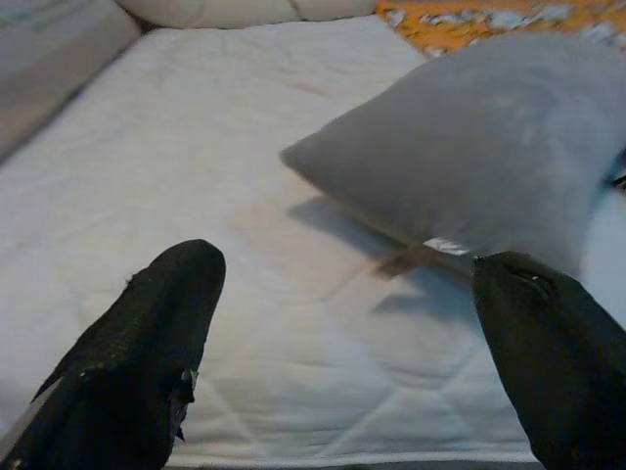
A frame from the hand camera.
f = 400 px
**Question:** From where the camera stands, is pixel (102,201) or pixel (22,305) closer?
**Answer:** Pixel (22,305) is nearer.

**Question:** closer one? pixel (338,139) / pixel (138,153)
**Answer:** pixel (338,139)

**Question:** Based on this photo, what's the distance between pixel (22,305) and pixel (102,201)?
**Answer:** Looks like 15.9 centimetres.

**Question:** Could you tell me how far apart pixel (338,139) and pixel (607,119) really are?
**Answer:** Roughly 23.2 centimetres in a straight line.

